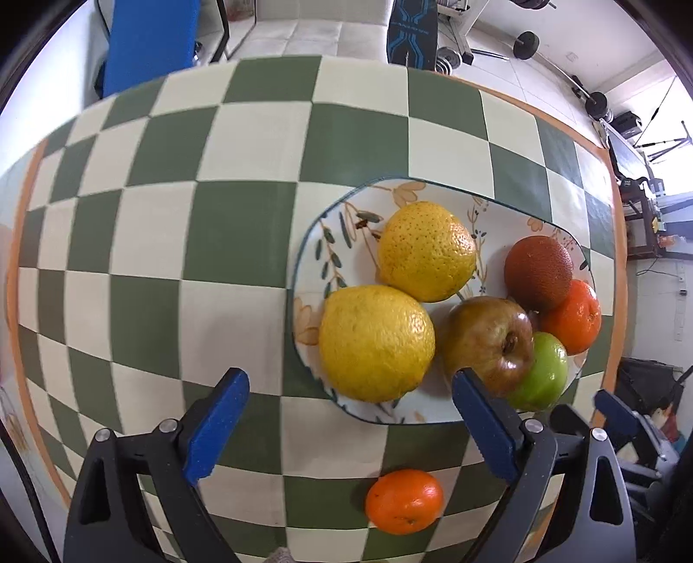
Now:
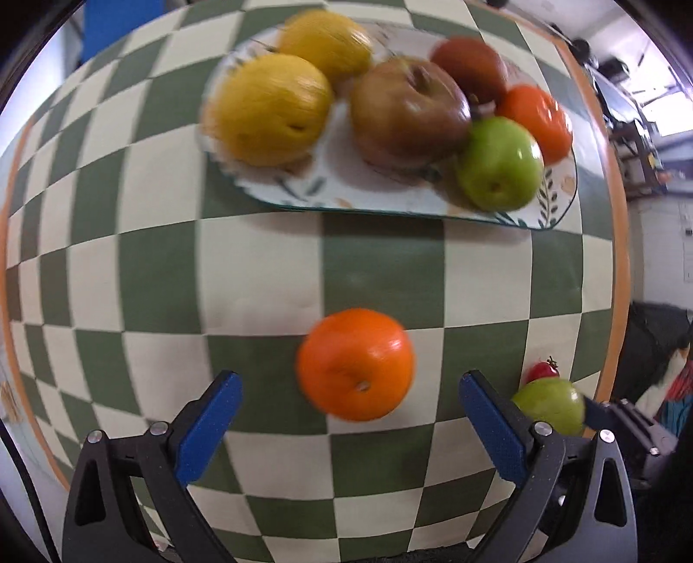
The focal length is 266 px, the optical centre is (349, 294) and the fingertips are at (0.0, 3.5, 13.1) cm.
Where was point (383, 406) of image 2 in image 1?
[419, 529]
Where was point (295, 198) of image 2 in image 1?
[385, 413]
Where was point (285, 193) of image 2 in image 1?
[377, 409]
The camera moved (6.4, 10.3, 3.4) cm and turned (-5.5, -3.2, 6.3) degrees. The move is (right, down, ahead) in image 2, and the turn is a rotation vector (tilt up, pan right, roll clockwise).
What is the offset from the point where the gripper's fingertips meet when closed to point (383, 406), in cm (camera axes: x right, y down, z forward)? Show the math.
In image 1: (419, 529)
Lens distortion: too large to triangulate
Estimated depth: about 11.5 cm
Right of the camera: about 1.6 cm
Down from the camera: about 5.2 cm
Offset = (right, down, depth) - fingertips = (1.6, 5.2, 11.5) - (0.0, 3.5, 13.1) = (1.6, 1.7, -1.6) cm
Between the fingers? maybe
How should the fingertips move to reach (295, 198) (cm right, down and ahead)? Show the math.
In image 1: (385, 413)
Lens distortion: too large to triangulate
Estimated depth: about 13.2 cm
Right of the camera: about -2.8 cm
Down from the camera: about -5.1 cm
Offset = (right, down, depth) - fingertips = (-2.8, -5.1, 13.2) - (0.0, 3.5, 13.1) = (-2.8, -8.6, 0.1) cm
Between the fingers? no
